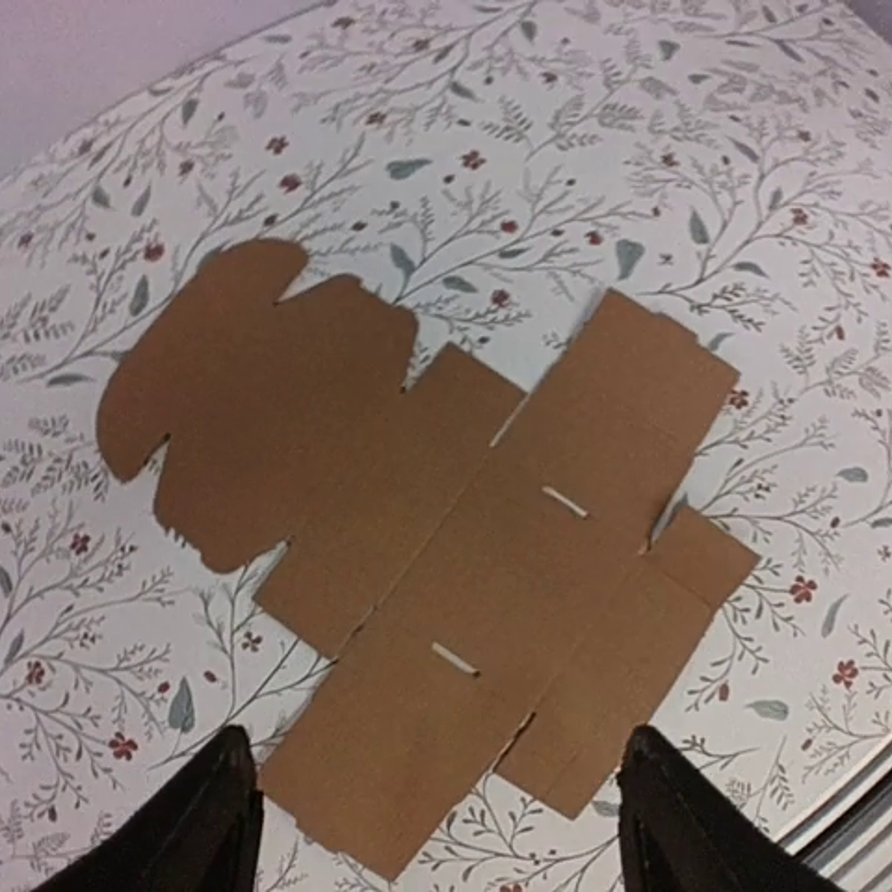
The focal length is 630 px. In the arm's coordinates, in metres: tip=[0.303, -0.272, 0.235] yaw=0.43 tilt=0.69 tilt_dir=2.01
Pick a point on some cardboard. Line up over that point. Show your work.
Cardboard: pixel (493, 603)
Spot straight below the gripper: (440, 648)
Error right in the picture ≈ 0.028 m
Error up in the picture ≈ 0.025 m
Picture right, in the arm's axes = (cos(yaw), sin(yaw)) = (cos(0.43), sin(0.43)) = (0.909, 0.417)
Picture up, in the arm's axes = (-sin(yaw), cos(yaw)) = (-0.417, 0.909)
Move = error right × picture right + error up × picture up = 0.028 × (0.909, 0.417) + 0.025 × (-0.417, 0.909) = (0.015, 0.034) m
Target = tip + move = (0.303, -0.272) + (0.015, 0.034) = (0.318, -0.238) m
Length of the move = √(0.015² + 0.034²) = 0.037 m
Already lined up (within 0.02 m)? 0.037 ≥ 0.02, so no
